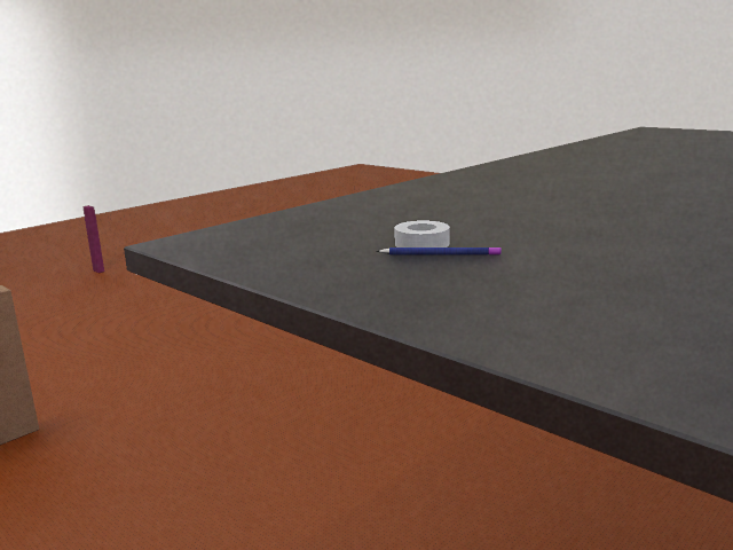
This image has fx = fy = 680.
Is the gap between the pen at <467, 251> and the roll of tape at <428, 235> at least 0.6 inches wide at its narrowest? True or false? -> False
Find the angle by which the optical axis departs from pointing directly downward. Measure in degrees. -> 72
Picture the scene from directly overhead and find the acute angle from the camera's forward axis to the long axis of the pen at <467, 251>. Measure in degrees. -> 84
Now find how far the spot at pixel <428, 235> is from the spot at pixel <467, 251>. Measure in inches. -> 1.8
